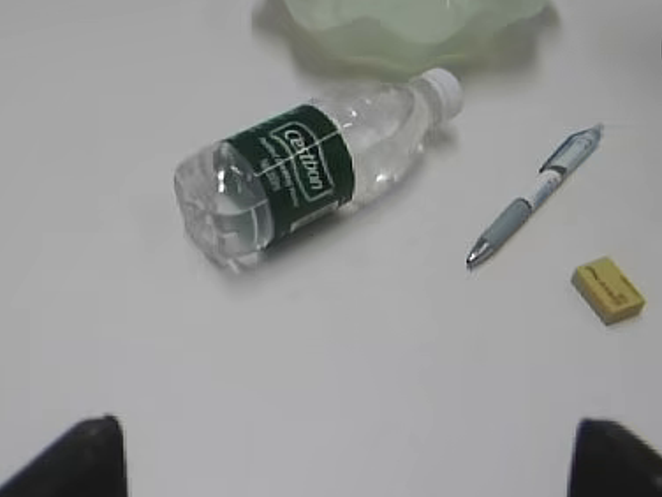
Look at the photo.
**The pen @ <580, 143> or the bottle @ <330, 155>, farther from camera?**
That's the pen.

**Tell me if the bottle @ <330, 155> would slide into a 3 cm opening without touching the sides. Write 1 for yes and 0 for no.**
0

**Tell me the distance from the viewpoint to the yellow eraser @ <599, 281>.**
44.4 cm.

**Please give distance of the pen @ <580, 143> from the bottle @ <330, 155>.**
It comes to 16.9 cm.

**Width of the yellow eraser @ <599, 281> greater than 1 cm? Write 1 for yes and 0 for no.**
1

